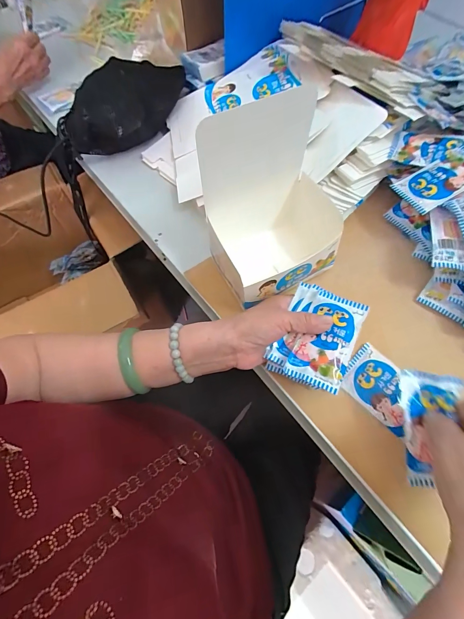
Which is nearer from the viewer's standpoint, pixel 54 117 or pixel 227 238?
pixel 227 238

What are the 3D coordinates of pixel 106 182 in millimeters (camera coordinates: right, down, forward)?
(-214, -215, 515)

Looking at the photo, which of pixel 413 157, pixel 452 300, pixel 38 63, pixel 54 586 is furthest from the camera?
pixel 38 63

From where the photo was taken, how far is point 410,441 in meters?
0.286

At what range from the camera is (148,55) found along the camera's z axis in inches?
24.61

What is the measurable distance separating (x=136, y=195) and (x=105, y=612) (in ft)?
1.647

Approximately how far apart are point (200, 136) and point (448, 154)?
34.1 cm

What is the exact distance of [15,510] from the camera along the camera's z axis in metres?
0.187

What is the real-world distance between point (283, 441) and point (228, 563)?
256mm

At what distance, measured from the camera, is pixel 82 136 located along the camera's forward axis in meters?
0.516

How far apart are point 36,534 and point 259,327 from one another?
232 millimetres

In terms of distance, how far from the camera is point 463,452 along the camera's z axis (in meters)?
0.221

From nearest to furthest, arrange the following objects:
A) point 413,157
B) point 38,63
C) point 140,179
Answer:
point 413,157, point 140,179, point 38,63

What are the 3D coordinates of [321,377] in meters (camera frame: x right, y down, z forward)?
(0.092, 0.071, 0.315)

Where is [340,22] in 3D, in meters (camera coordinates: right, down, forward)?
(0.231, -0.609, 0.644)

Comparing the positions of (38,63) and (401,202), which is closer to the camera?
(401,202)

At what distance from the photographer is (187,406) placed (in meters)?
0.566

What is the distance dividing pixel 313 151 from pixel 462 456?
16.23 inches

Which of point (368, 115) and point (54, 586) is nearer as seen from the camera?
point (54, 586)

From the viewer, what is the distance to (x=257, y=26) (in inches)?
23.03

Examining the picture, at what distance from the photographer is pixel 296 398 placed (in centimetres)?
35.5

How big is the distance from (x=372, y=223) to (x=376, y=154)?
9.6 centimetres

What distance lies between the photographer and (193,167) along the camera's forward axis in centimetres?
50.5
